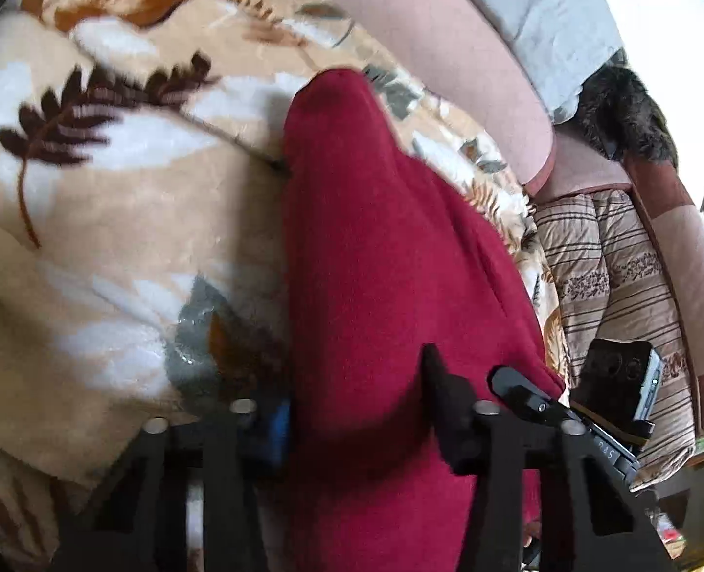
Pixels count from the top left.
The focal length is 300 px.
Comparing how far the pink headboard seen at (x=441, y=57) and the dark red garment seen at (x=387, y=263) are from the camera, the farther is the pink headboard.
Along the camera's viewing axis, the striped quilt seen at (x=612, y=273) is 51.1 centimetres out.
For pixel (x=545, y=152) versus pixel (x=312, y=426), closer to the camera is pixel (x=312, y=426).
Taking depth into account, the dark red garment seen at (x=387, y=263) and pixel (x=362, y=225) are 1.7 centimetres apart.
